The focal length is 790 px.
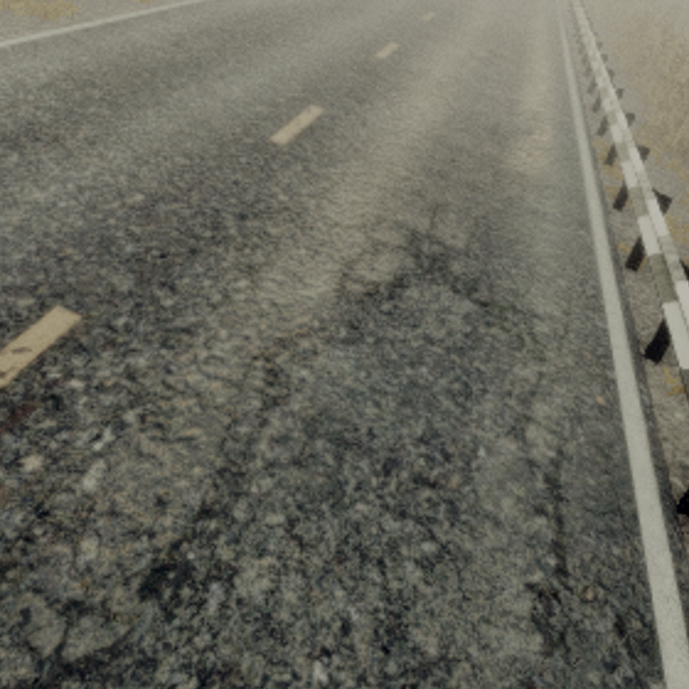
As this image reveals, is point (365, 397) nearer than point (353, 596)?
No

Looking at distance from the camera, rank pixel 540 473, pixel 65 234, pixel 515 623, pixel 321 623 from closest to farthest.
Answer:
pixel 321 623, pixel 515 623, pixel 540 473, pixel 65 234

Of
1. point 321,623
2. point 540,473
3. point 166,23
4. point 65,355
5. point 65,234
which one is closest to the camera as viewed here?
point 321,623

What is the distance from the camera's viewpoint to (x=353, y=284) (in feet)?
19.7

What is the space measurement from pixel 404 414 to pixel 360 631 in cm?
159

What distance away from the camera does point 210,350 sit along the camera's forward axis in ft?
15.7

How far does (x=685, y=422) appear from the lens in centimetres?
622

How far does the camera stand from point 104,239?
548 cm

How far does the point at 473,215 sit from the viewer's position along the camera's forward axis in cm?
808

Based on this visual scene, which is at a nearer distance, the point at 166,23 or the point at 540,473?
the point at 540,473

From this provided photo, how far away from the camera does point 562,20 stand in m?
27.3

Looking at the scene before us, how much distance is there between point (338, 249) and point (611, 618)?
135 inches

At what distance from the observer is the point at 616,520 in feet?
15.6

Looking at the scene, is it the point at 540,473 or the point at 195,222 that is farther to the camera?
the point at 195,222

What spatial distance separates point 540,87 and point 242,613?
45.9 ft

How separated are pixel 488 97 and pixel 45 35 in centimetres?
716

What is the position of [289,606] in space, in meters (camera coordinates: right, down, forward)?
(-0.24, 1.08, 3.50)

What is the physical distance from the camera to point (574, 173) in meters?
10.7

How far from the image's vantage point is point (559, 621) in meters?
3.97

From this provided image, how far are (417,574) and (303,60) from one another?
30.9 feet

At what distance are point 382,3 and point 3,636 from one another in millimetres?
18466

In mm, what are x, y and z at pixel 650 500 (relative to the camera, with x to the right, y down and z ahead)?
(1857, 912, 5038)

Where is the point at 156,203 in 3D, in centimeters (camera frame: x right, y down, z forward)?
(-152, -116, 618)
